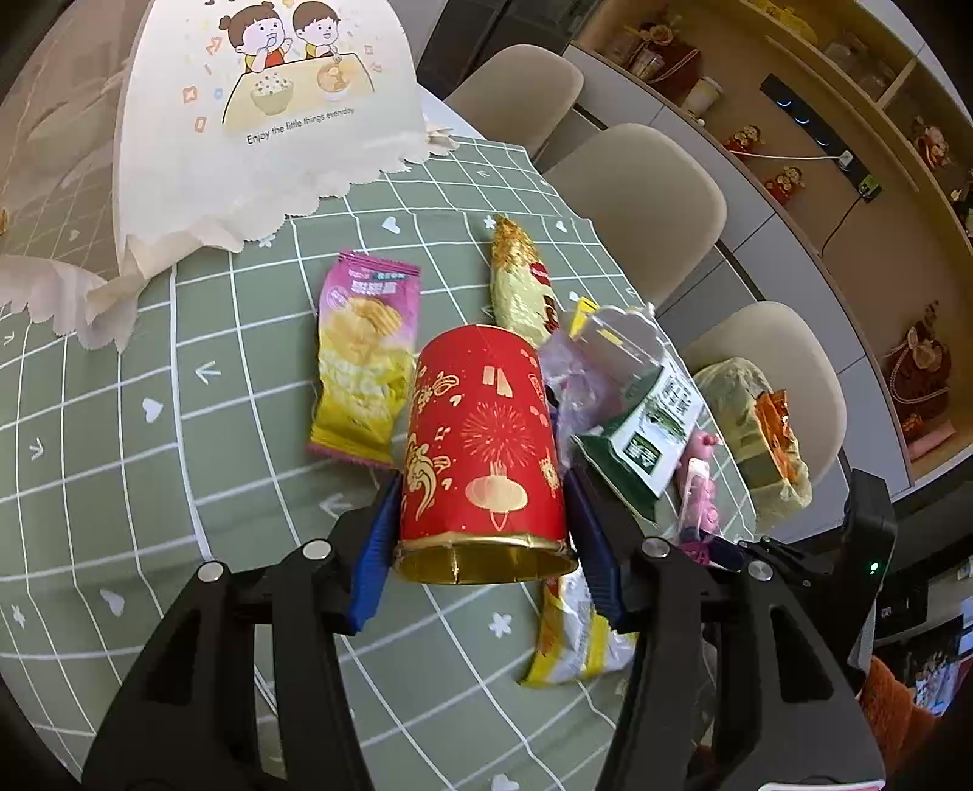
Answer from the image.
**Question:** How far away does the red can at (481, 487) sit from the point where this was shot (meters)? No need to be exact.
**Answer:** 0.09

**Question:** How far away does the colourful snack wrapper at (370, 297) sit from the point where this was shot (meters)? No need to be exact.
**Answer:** 0.21

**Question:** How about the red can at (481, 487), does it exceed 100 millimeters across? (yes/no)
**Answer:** no

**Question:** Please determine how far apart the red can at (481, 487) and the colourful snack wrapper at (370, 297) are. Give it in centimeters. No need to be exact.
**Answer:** 16

